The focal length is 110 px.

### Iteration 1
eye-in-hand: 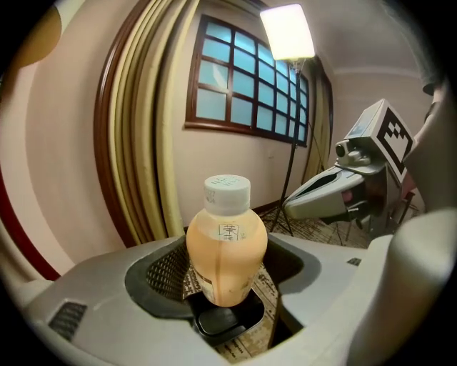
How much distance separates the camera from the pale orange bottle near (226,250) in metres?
~0.067 m

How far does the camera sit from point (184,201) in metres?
~0.804 m

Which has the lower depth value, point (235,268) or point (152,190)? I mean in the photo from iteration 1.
Point (235,268)


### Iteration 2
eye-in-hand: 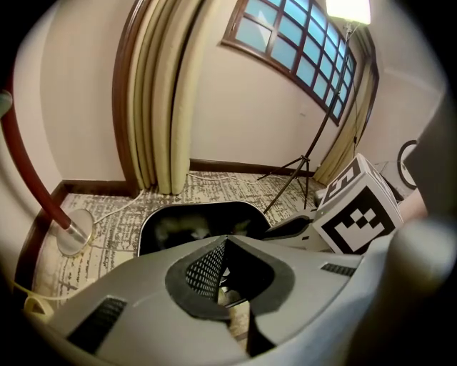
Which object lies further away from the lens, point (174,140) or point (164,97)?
Point (174,140)

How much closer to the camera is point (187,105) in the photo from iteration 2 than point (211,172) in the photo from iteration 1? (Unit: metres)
0.469 m

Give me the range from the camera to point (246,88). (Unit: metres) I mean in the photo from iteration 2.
~0.585 m


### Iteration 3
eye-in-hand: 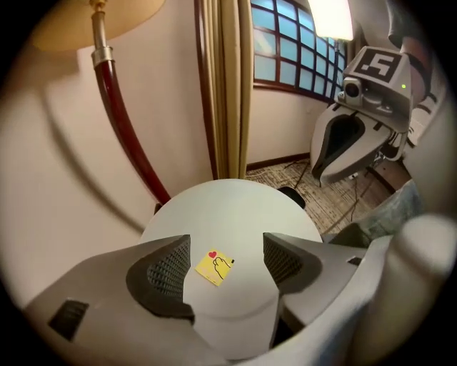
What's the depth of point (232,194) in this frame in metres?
~0.338 m

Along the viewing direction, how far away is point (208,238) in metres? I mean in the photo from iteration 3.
~0.231 m

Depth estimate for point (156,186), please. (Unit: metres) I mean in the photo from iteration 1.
~0.434 m


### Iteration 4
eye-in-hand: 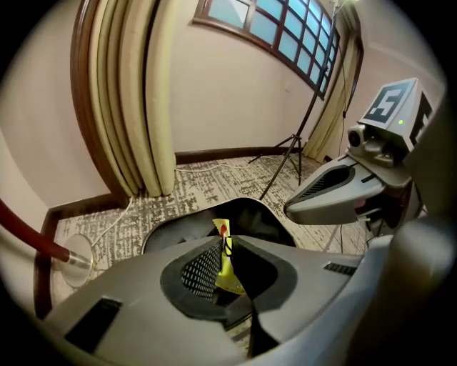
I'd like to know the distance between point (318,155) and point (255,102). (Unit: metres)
~1.530 m

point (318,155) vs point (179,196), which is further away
Point (318,155)

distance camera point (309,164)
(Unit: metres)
~1.331 m

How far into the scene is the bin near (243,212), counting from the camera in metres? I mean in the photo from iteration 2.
~0.296 m

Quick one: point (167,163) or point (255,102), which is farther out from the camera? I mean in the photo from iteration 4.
Point (255,102)

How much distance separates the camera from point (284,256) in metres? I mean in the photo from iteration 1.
~0.066 m

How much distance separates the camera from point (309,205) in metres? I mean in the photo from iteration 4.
~0.082 m

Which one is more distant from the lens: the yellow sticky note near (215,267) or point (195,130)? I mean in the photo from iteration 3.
Point (195,130)

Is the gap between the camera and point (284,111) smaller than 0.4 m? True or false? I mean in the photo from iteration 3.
False

